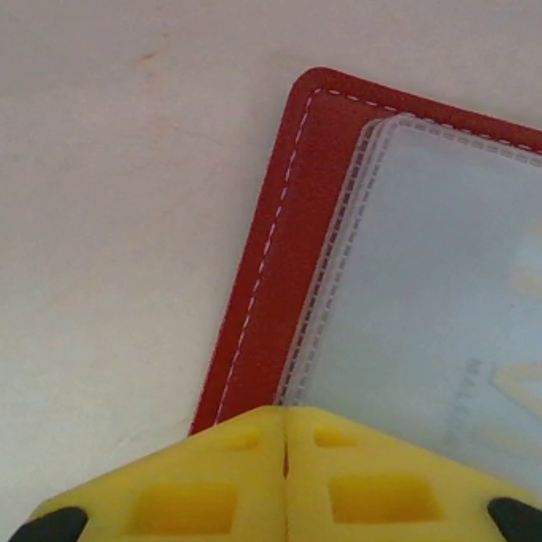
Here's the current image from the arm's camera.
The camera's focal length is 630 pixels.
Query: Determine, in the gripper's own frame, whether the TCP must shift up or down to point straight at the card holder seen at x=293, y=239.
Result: up
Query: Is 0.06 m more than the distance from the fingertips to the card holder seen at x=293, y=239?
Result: yes
